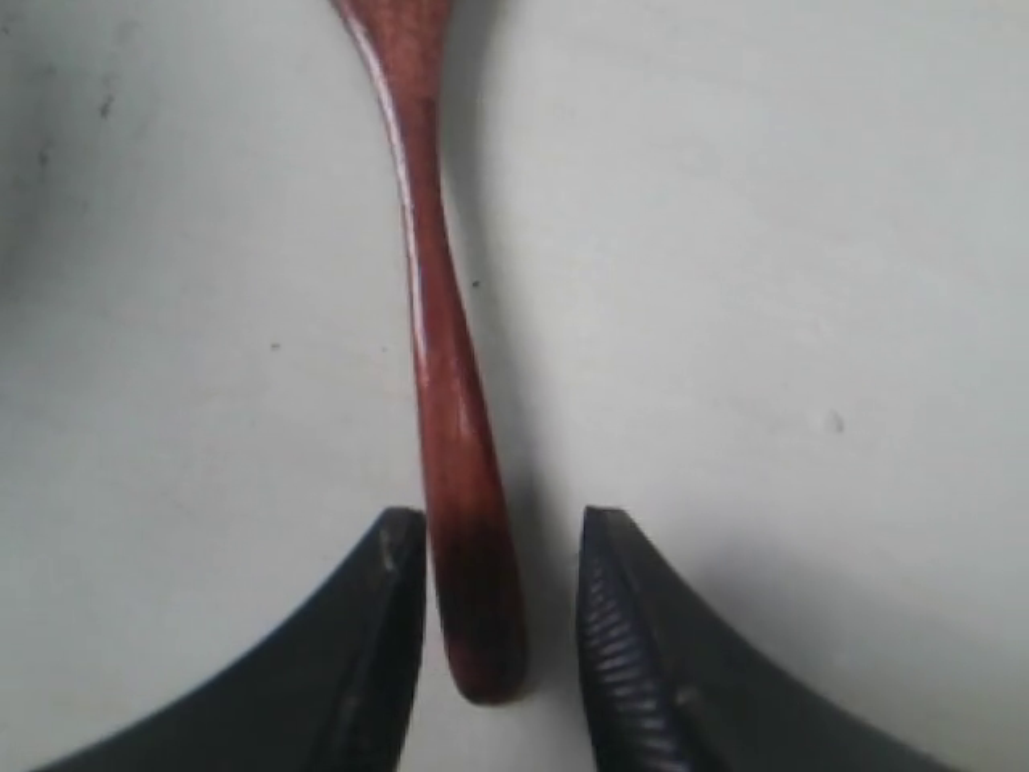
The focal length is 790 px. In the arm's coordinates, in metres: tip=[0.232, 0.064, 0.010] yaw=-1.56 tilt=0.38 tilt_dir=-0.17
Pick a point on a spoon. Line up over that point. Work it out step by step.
Spoon: at (397, 32)
Where the gripper would land: (500, 539)
Offset right in the picture ≈ -0.019 m
Offset up in the picture ≈ 0.088 m
Picture right, in the arm's axes = (cos(yaw), sin(yaw)) = (cos(-1.56), sin(-1.56)) = (0.011, -1.000)
Picture up, in the arm's axes = (-sin(yaw), cos(yaw)) = (1.000, 0.011)
Move = offset right · picture right + offset up · picture up = -0.019 · (0.011, -1.000) + 0.088 · (1.000, 0.011) = (0.088, 0.020) m
New position = tip + move = (0.232, 0.064) + (0.088, 0.020) = (0.320, 0.084) m
Length of the move = √(0.088² + 0.020²) = 0.090 m
Lined up before the move (within 0.02 m)? 0.090 ≥ 0.02, so no
